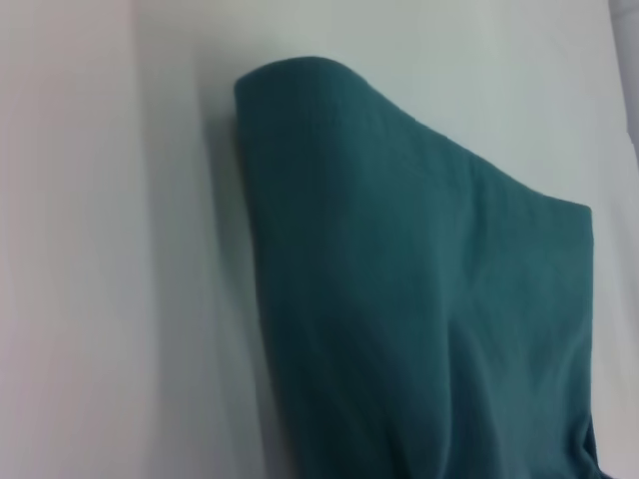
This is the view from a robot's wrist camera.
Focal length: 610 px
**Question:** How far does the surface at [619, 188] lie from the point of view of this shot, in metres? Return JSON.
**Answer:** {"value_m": 0.682}

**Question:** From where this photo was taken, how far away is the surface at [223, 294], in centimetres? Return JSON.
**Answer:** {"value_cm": 19.4}

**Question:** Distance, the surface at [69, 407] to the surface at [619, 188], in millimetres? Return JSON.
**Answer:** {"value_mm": 673}

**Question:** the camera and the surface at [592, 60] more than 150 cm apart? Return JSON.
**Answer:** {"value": false}

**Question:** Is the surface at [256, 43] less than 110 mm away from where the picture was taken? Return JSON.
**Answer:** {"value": false}

